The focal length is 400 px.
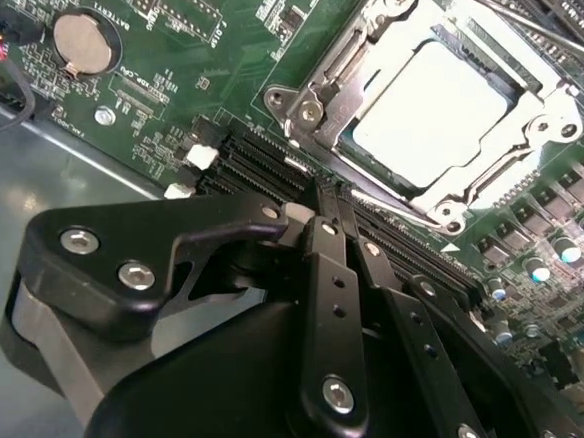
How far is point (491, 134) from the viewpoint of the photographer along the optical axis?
0.14 meters

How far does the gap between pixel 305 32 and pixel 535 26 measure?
0.07m

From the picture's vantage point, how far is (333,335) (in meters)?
0.07

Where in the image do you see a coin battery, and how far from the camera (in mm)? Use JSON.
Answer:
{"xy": [84, 40], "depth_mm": 137}

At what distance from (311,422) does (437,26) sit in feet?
0.40

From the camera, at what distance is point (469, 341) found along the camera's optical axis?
10.0 cm

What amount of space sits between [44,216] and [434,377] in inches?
3.08

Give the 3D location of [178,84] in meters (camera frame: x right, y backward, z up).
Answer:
(-0.043, -0.149, 0.050)

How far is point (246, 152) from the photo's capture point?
16.0 centimetres

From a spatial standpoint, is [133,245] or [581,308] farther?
[581,308]

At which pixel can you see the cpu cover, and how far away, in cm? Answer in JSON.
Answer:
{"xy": [325, 85], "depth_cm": 13.9}

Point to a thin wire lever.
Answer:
[381,204]

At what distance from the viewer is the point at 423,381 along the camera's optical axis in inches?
2.86

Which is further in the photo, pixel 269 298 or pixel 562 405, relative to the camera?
pixel 562 405

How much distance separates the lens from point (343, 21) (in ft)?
0.43

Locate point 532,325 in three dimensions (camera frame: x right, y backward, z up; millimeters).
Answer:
(126, -203, -56)

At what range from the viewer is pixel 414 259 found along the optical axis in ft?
0.60

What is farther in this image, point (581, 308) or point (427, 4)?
point (581, 308)

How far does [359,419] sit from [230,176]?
120 mm

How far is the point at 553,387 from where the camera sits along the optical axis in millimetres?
206
